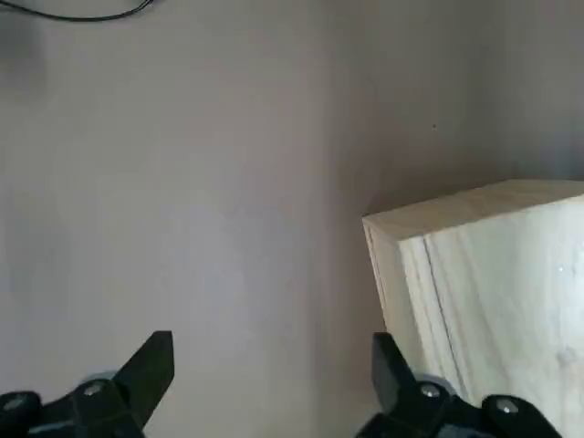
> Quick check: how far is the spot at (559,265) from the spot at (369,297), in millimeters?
Roughly 288 millimeters in a straight line.
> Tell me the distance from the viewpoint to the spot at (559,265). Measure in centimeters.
40.0 centimeters or so.
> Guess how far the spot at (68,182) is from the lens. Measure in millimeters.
Approximately 588 millimeters.
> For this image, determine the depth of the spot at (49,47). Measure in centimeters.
It's about 55.9 centimeters away.
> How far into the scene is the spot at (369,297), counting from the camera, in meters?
Looks like 0.616 meters.
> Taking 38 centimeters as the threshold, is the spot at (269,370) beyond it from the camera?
yes
